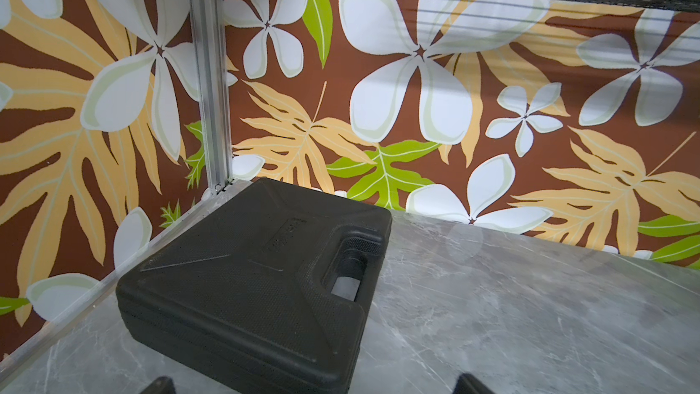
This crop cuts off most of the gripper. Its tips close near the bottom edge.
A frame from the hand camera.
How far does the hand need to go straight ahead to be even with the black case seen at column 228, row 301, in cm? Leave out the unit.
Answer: 10.0
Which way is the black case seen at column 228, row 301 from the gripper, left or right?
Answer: left
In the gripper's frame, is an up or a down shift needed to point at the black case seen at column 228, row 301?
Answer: down
